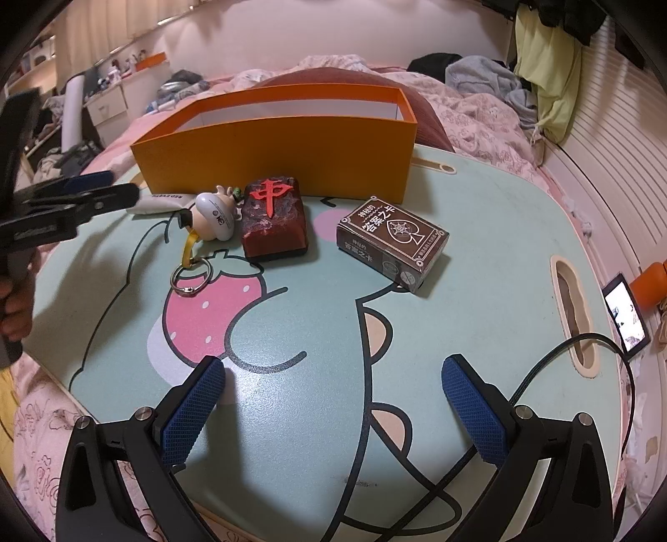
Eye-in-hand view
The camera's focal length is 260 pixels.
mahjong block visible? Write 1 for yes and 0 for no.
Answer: 1
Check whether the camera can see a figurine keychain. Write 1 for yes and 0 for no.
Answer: 1
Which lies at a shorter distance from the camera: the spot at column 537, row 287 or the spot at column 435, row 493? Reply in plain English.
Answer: Looks like the spot at column 435, row 493.
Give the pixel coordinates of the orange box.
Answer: column 275, row 152
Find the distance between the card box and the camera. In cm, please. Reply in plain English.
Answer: It's 13.2 cm away.
